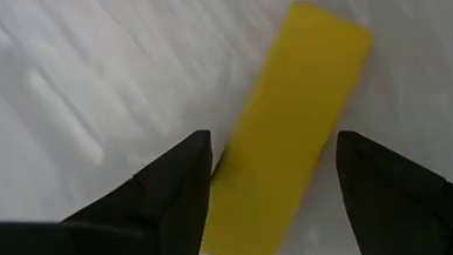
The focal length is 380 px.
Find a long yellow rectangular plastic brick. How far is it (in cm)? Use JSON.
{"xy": [309, 79], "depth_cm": 10.7}
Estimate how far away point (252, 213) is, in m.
0.105
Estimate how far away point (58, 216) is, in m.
0.123
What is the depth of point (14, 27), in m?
0.128
